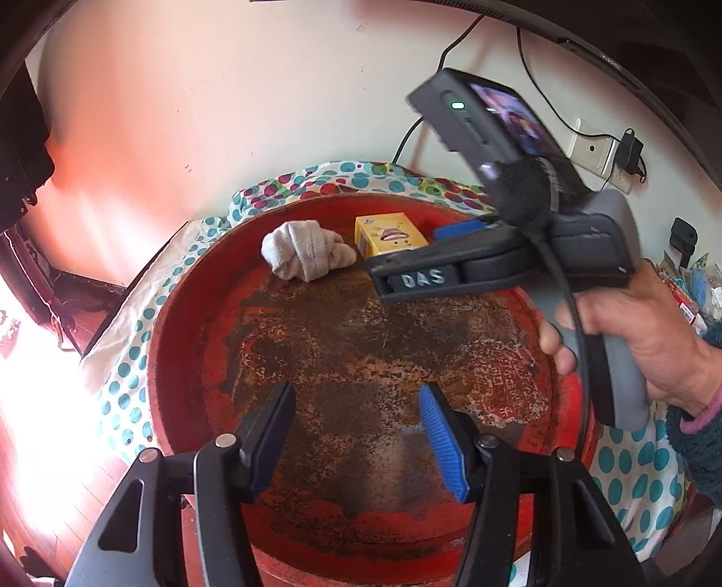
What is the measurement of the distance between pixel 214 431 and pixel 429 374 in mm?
147

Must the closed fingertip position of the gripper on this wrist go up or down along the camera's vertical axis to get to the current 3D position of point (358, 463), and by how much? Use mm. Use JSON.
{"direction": "down", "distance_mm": 52}

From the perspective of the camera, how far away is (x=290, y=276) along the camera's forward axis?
0.22m

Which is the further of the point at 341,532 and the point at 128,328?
the point at 128,328

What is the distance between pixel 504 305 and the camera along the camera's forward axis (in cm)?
23.4

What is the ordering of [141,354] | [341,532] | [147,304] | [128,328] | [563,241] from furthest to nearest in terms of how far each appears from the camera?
1. [147,304]
2. [128,328]
3. [141,354]
4. [341,532]
5. [563,241]

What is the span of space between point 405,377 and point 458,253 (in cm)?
9.8

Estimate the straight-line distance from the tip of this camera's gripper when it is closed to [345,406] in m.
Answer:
0.04

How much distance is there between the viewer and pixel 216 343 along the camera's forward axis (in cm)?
18.8

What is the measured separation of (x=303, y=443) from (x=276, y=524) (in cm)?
5.3

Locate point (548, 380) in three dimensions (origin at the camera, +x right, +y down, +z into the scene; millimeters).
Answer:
(156, 56, 181)

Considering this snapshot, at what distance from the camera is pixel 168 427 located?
109 millimetres

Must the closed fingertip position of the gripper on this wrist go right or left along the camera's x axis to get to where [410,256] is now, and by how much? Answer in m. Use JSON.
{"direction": "right", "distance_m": 0.029}

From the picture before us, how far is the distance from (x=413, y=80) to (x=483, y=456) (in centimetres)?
45.8

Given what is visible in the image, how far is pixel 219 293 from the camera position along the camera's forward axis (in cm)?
21.2

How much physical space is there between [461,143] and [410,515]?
0.19 metres

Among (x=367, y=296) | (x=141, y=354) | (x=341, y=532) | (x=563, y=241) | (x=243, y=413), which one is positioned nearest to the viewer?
(x=563, y=241)

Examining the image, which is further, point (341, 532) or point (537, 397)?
point (537, 397)

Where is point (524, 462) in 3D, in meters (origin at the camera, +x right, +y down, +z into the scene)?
(0.052, 0.047, 0.065)

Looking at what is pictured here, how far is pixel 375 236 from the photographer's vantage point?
23.5cm

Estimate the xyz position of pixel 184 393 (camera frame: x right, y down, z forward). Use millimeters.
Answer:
(-110, 52, 148)

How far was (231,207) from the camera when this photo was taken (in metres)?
0.47

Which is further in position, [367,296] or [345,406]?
[367,296]

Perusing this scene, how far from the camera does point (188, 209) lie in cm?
54.8

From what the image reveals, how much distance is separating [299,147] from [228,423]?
44.9 cm

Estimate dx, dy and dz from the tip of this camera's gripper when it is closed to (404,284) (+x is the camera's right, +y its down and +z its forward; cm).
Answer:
(2.6, -4.9, 1.5)

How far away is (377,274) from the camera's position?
0.15 metres
